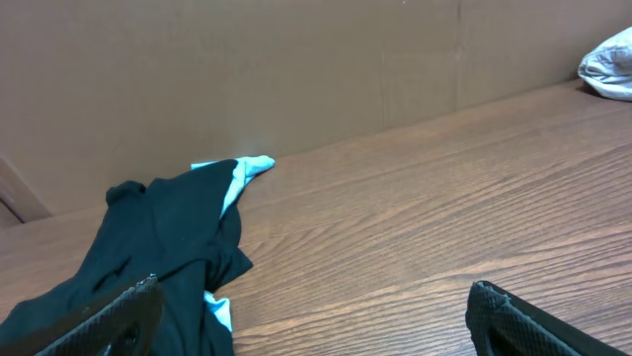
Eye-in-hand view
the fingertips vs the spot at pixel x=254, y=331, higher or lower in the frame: higher
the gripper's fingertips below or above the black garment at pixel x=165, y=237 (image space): below
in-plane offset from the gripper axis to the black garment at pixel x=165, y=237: 19.4 cm to the left; 17.4 cm down
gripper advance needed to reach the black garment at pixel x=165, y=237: 26.1 cm
